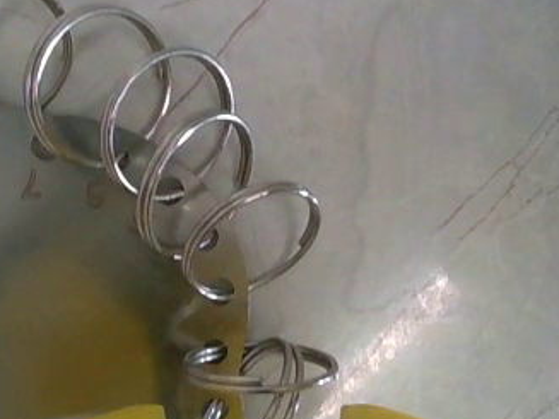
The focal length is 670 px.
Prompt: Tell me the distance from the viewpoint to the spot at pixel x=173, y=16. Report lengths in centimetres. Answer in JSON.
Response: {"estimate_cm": 9.9}

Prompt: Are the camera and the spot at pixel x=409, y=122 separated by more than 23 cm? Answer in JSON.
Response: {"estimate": false}

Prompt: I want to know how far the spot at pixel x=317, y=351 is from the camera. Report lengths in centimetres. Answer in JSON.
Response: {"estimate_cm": 11.3}

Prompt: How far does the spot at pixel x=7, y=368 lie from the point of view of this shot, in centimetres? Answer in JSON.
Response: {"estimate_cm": 9.9}

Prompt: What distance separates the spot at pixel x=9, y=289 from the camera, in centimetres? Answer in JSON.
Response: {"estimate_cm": 9.7}

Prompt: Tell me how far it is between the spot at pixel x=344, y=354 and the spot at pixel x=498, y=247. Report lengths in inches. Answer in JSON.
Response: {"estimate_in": 1.3}

